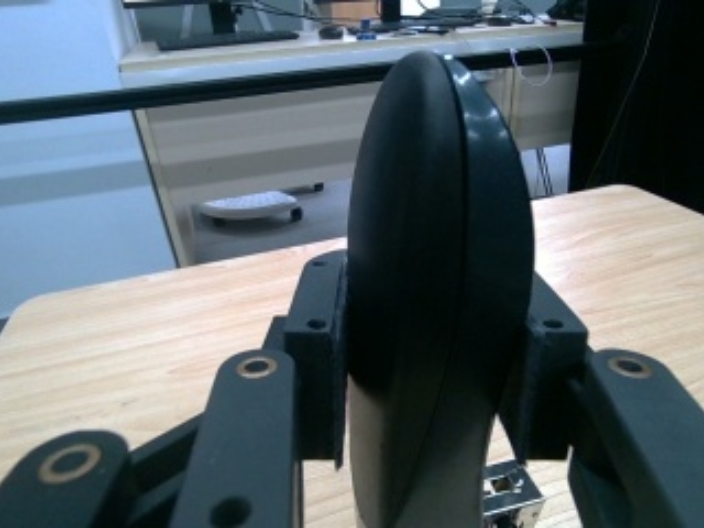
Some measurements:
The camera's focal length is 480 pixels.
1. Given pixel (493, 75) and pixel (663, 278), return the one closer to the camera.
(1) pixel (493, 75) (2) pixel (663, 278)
2
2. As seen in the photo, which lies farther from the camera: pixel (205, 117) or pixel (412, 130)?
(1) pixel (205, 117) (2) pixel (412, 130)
1
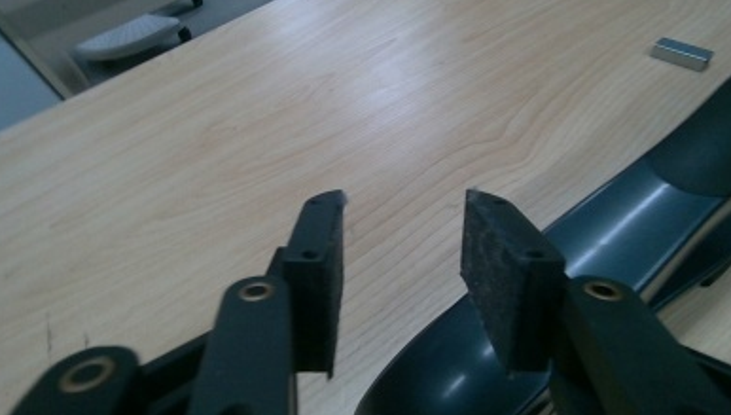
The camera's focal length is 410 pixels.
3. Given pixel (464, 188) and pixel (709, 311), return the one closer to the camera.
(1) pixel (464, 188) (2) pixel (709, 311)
2
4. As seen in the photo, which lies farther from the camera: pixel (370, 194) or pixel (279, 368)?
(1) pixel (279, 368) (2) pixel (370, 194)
2
